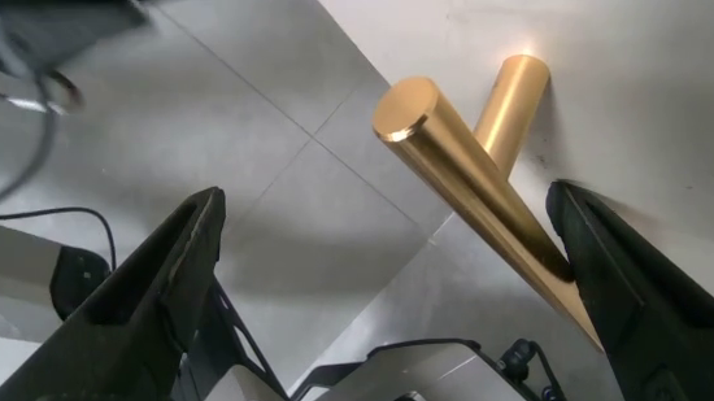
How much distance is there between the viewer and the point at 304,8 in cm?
53.2

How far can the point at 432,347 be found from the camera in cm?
68.8

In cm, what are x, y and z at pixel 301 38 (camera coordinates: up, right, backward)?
(21.0, -7.1, -55.4)

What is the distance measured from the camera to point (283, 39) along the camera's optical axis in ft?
1.79

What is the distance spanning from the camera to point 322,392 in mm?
783

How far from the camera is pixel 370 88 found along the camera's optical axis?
66.3cm

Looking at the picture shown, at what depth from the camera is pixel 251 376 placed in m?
0.54

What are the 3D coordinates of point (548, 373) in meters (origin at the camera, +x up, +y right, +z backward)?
(-0.259, 0.288, -0.629)

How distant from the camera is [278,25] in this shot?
20.99 inches

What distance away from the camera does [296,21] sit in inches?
21.19

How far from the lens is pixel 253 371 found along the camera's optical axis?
1.830 feet

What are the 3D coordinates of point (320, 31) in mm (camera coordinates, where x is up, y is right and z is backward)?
(220, -48, -558)
